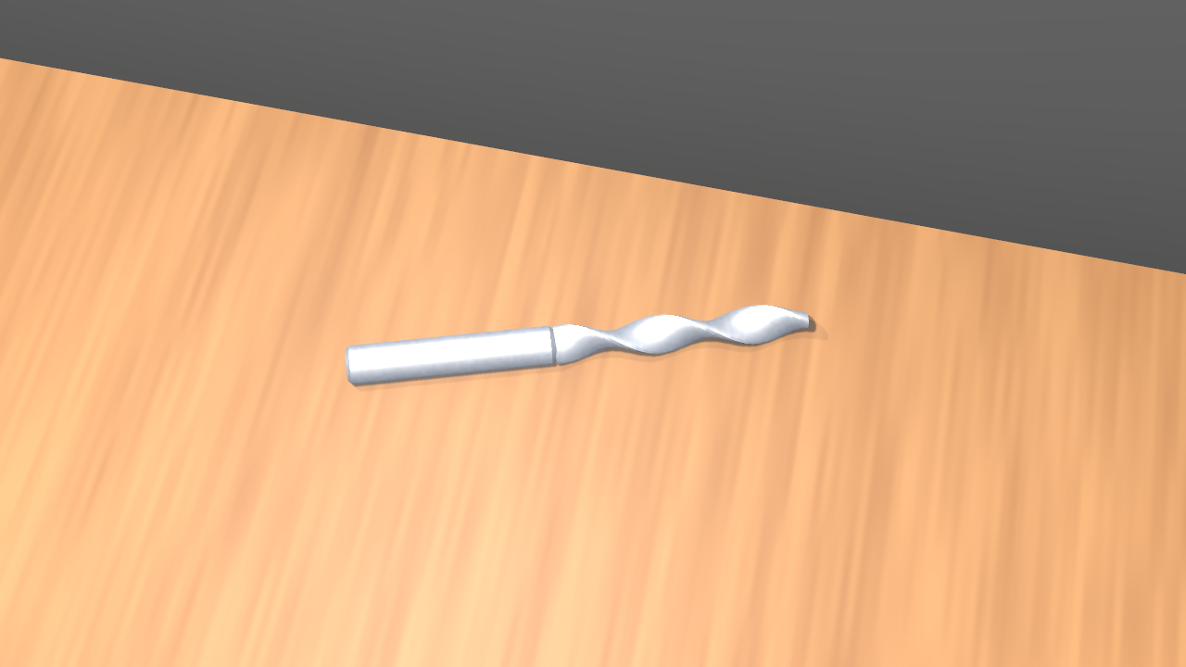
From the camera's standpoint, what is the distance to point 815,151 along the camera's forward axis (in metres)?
0.413

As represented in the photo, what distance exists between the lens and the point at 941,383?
401 millimetres

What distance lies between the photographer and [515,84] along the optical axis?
0.419m

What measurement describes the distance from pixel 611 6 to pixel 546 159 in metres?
0.044

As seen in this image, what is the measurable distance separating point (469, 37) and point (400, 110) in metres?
0.027

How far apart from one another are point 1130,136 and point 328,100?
14.5 centimetres

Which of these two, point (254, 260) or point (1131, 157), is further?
point (254, 260)

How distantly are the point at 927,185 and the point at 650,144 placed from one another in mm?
50

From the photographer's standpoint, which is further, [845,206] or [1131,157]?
[845,206]

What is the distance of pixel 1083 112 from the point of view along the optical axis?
1.276 ft

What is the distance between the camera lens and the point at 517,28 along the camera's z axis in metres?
0.407

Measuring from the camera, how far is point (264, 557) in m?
0.382

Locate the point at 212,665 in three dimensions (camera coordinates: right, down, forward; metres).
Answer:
(-0.060, 0.052, 0.371)

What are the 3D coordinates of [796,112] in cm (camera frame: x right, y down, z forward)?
(3.5, -3.8, 40.6)

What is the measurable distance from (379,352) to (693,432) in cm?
5.5

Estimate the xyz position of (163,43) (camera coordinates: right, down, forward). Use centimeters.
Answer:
(-7.9, -5.3, 43.5)

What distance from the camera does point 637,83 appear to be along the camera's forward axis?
1.348ft

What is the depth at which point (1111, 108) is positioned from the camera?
1.268 ft

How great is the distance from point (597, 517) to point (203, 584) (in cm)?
6.4

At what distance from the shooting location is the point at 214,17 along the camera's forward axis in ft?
1.395
